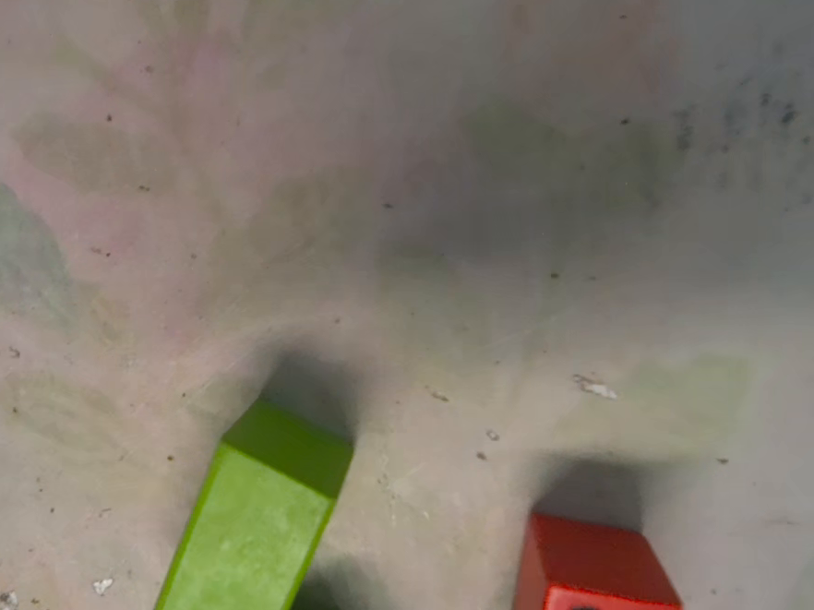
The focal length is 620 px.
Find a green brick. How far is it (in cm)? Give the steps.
Location: (267, 499)
Endpoints: (186, 532), (301, 580)
Apparent span = √((301 - 186)² + (580 - 532)²) = 125 px
True span ≈ 2.9 cm
Depth = focal length · true span / apparent span = 620 · 2.9 / 125 = 14.4 cm
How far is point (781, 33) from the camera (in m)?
0.142
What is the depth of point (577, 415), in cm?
16.0
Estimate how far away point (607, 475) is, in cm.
16.2
